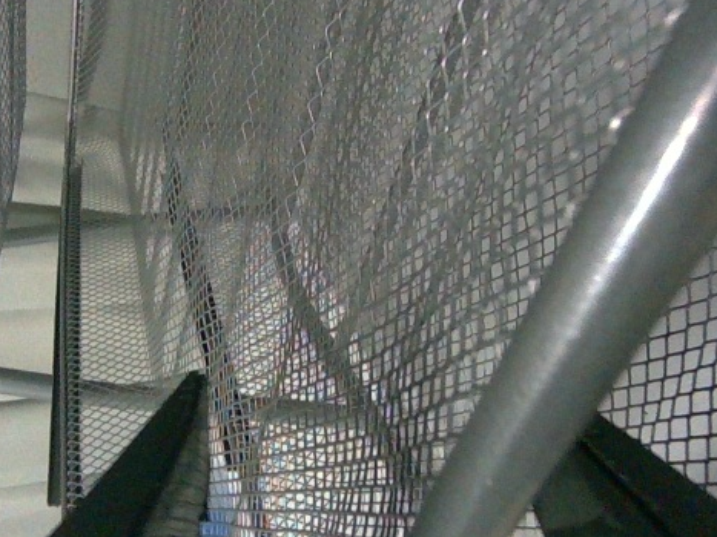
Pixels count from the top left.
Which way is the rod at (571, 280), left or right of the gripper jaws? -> Right.
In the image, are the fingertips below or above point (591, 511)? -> Above.
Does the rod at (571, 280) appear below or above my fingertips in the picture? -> Above.
